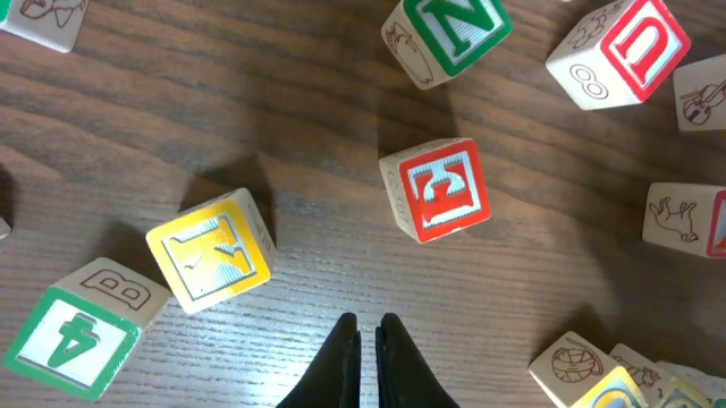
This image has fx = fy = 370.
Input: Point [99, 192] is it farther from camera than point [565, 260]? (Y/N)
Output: N
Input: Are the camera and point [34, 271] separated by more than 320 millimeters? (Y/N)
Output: N
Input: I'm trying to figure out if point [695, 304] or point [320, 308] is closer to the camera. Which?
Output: Point [320, 308]
